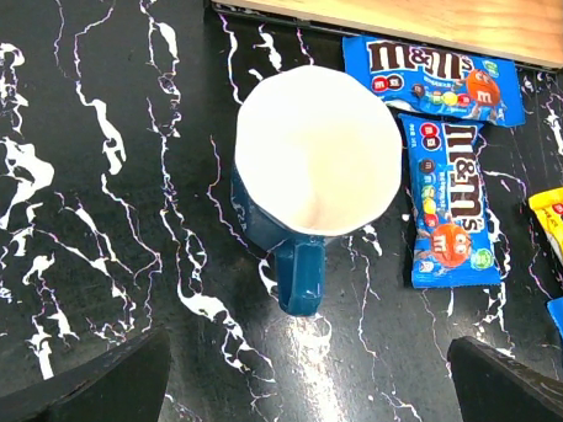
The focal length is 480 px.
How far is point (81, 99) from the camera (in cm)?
31.4
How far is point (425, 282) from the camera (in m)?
0.338
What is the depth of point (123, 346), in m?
0.125
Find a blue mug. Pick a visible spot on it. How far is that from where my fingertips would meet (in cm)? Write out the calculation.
Where the fingertips would meet: at (313, 340), depth ≈ 14.9 cm
Blue mug: at (318, 150), depth ≈ 23.1 cm
Ahead = object depth - fingertip depth = 23.1 - 14.9 = 8.2 cm
Right of the fingertips ≈ 0.1 cm
Down from the fingertips ≈ -8.0 cm
Total distance = sqrt(ahead^2 + right^2 + down^2) = sqrt(8.2^2 + 0.1^2 + (-8.0)^2) = 11.5 cm
